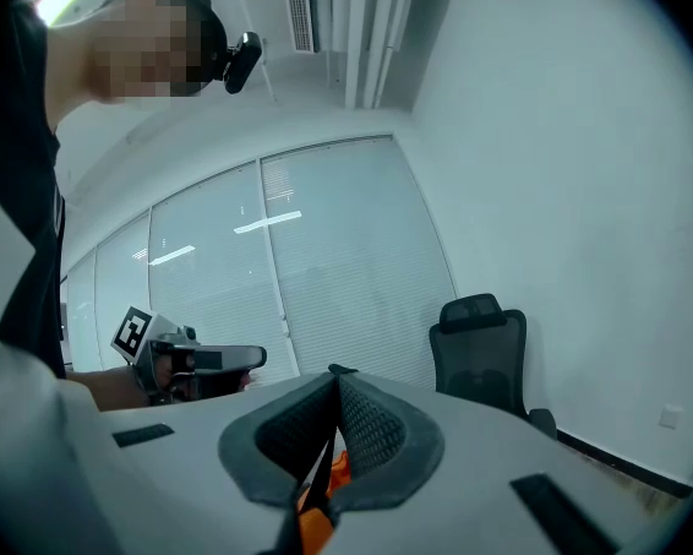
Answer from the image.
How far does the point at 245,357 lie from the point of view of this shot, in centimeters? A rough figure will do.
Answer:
18 cm
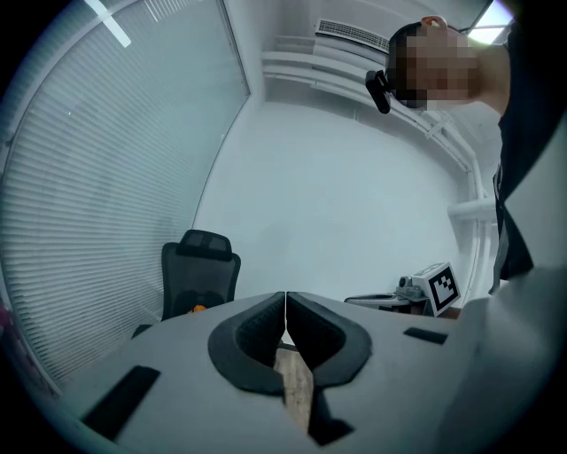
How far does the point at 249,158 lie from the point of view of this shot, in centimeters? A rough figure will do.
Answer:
119 cm
